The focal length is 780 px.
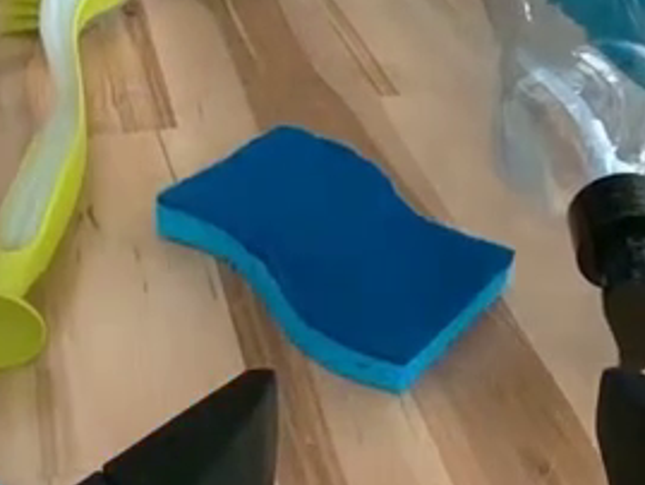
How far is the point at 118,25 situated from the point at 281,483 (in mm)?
268

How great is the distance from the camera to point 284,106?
339 millimetres

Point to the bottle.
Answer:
(591, 97)

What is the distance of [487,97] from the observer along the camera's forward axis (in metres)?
0.36

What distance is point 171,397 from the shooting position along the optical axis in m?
0.22

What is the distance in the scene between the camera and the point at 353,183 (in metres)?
0.28

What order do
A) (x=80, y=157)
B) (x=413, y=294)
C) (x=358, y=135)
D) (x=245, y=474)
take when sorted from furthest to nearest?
1. (x=358, y=135)
2. (x=80, y=157)
3. (x=413, y=294)
4. (x=245, y=474)

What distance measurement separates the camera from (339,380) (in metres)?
0.23

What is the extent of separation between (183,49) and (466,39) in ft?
0.47

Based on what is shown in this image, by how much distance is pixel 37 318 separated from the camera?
0.22 metres

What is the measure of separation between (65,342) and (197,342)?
0.126ft

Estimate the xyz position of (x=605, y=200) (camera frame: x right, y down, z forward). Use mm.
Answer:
(73, -11, 194)

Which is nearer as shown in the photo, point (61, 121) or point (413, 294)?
point (413, 294)

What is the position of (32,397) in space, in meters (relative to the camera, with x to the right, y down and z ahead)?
(-0.079, 0.043, 0.218)

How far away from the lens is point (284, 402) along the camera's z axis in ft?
0.72

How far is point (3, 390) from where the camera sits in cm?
22.0

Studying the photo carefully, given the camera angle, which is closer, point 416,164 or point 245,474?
point 245,474

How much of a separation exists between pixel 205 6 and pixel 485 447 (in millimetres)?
289
